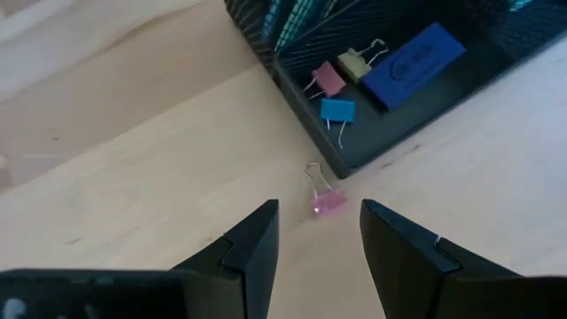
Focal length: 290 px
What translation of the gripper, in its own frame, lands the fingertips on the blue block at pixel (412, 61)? Move 51 mm to the right, 54 mm up and 50 mm forward.
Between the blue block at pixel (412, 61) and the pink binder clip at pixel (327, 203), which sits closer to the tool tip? Pretty sure it's the pink binder clip.
